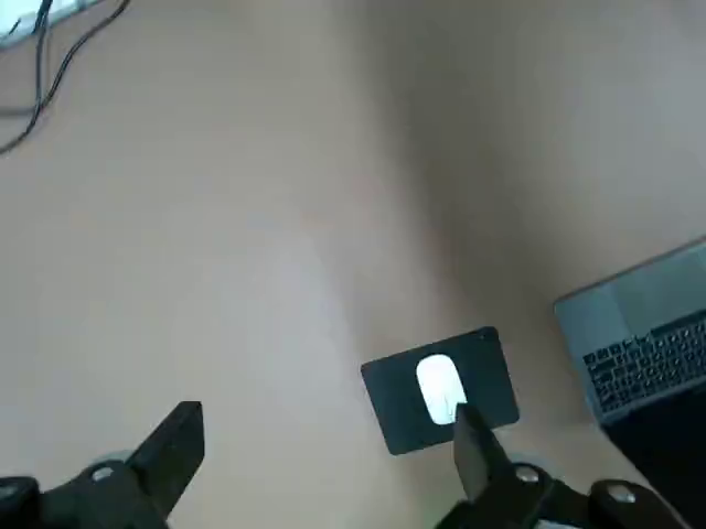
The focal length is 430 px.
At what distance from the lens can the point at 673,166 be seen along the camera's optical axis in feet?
1.86

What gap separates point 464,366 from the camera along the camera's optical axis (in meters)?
0.63

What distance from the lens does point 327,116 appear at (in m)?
0.56

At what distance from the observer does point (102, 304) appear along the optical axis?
2.060 ft

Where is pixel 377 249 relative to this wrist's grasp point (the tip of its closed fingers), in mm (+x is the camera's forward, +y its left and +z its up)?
(446, -40, 80)

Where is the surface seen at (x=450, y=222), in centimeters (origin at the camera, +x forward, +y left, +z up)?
(59.1, -13.2, 6.7)

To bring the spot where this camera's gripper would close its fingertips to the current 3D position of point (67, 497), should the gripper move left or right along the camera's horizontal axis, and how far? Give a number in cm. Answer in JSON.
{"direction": "left", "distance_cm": 5.4}

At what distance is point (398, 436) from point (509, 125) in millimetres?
480

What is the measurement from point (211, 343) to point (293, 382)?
5.40 inches

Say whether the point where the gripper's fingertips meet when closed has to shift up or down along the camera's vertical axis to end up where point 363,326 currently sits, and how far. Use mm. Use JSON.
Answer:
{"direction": "down", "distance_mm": 31}

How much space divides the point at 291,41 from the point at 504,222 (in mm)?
369

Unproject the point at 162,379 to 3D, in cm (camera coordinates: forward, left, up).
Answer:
(65.1, 29.4, -16.7)

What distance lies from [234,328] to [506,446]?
45.5 cm

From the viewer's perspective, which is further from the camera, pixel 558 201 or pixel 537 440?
pixel 537 440

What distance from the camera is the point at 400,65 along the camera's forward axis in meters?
0.55

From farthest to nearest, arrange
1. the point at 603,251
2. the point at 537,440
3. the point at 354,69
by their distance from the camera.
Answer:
1. the point at 537,440
2. the point at 603,251
3. the point at 354,69

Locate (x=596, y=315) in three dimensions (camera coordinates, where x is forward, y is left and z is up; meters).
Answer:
(0.610, -0.346, -0.065)

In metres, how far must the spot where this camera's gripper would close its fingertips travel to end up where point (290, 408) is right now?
0.53

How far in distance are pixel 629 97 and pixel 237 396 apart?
68.7 centimetres

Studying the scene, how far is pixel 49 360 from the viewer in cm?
64.8

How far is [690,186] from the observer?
57.2 centimetres

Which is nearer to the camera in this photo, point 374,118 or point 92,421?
point 374,118

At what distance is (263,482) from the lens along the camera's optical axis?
684 millimetres

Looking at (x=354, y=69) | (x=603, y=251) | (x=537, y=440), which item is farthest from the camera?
(x=537, y=440)

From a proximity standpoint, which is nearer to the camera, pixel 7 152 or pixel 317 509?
pixel 7 152

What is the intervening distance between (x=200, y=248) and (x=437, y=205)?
0.34 meters

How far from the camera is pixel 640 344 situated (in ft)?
2.02
